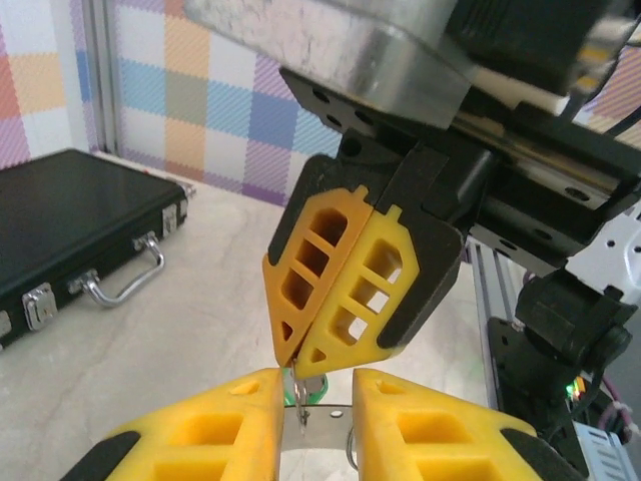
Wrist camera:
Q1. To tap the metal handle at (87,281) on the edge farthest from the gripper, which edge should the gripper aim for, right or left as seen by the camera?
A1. left

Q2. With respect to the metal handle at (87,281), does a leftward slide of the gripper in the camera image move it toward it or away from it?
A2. toward it

